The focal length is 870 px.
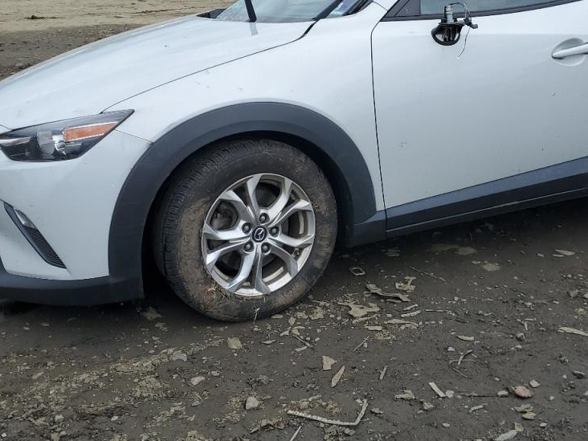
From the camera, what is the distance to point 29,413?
124 inches

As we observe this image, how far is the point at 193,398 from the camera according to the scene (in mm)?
3225

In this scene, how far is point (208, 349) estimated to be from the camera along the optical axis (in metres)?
3.54

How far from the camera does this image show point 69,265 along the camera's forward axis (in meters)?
3.42

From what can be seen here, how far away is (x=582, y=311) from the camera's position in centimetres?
379

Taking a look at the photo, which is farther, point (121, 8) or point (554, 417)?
point (121, 8)

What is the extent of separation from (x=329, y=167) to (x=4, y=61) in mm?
7024

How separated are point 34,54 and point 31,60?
45 centimetres

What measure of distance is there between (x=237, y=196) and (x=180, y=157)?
301 millimetres

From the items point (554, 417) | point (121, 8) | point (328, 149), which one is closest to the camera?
point (554, 417)

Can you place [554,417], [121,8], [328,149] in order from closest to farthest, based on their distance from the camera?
[554,417], [328,149], [121,8]

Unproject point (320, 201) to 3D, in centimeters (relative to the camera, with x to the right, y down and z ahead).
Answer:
(12, -8, 371)

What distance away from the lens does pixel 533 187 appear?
4.04m

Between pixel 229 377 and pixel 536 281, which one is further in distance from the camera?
pixel 536 281

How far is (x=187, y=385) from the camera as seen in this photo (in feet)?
10.8

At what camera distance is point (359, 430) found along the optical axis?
2993 millimetres

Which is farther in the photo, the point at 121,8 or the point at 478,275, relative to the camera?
the point at 121,8

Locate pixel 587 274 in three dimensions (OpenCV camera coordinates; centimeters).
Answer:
(142, 26, 415)

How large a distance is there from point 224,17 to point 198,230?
1484 mm

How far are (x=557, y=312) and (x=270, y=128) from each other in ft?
4.91

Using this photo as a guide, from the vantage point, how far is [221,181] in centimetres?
349

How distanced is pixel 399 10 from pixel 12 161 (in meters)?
1.71

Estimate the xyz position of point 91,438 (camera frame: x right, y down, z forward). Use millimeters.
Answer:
(-680, 737, 3006)
